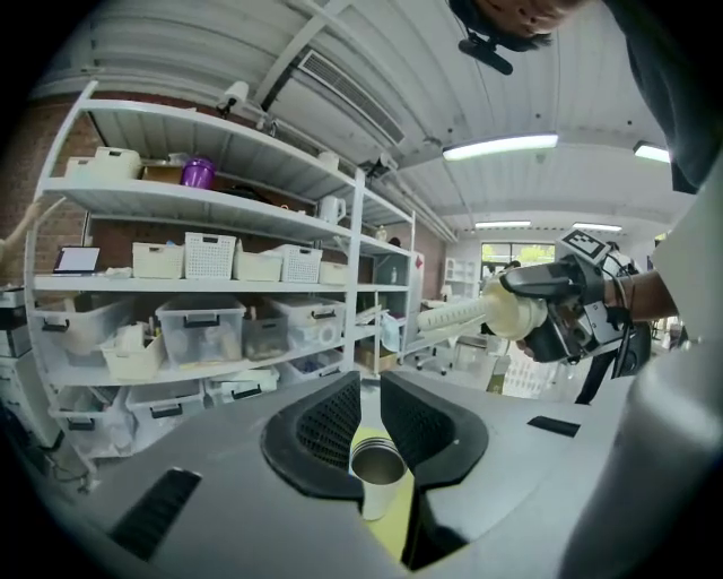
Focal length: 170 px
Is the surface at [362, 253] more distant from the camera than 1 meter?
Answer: yes
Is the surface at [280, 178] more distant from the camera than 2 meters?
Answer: no
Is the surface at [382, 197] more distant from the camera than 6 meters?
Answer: no
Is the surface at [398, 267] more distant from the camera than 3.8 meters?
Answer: no
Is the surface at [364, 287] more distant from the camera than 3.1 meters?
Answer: no
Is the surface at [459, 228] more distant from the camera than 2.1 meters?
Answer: yes
